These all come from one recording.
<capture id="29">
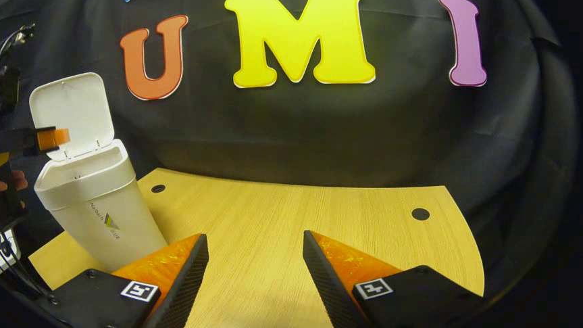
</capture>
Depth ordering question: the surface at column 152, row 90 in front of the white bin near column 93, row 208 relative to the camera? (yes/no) no
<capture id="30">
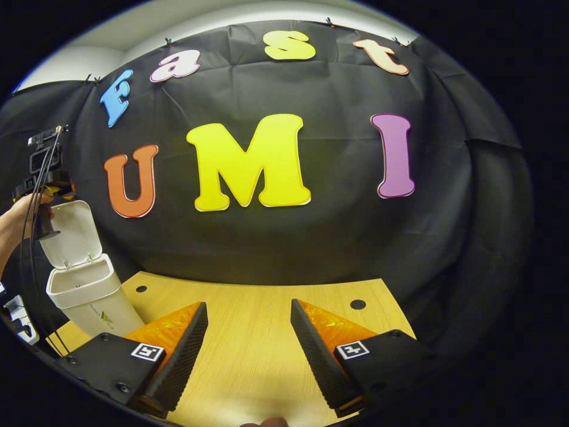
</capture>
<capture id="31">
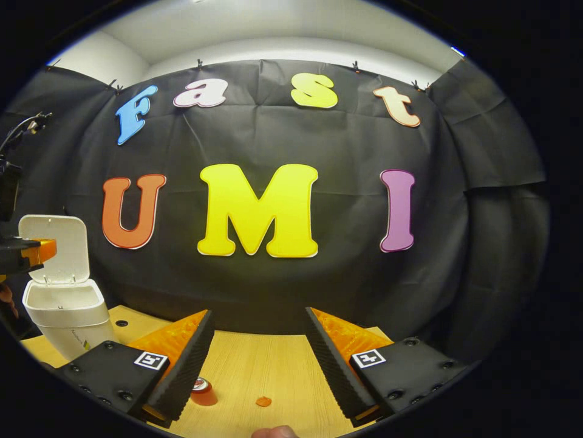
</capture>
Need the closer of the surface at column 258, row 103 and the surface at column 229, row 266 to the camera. the surface at column 229, row 266
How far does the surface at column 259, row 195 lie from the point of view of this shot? about 56.4 centimeters
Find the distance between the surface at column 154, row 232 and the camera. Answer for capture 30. about 58.2 centimeters
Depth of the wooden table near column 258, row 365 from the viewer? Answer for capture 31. about 41.0 centimeters
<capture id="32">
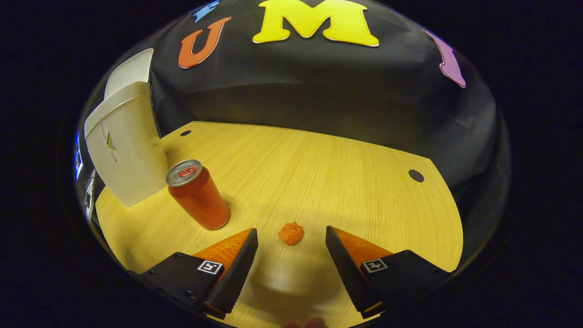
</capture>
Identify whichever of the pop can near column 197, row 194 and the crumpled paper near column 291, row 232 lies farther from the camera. the crumpled paper
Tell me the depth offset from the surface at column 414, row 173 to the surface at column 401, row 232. about -13.3 centimeters
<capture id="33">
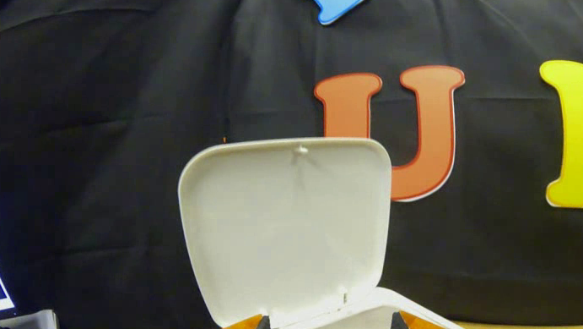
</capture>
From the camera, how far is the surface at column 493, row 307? about 35.6 centimeters
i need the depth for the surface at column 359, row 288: about 25.9 centimeters
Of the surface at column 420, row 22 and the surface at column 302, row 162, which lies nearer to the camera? the surface at column 302, row 162
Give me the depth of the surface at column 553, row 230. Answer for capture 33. about 28.9 centimeters
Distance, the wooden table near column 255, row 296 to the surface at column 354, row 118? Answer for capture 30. about 75.5 centimeters
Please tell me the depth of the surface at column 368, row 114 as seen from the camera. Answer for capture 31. about 69.1 centimeters
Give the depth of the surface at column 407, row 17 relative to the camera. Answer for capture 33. about 46.8 centimeters
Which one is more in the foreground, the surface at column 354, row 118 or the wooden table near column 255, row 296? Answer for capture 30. the surface at column 354, row 118
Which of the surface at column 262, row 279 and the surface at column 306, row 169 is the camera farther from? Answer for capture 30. the surface at column 262, row 279
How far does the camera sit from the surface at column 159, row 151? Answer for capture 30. about 52.6 centimeters
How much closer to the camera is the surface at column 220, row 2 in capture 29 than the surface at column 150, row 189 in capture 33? 21.5 centimeters
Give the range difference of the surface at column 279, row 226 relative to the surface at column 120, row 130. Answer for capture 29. about -11.7 centimeters
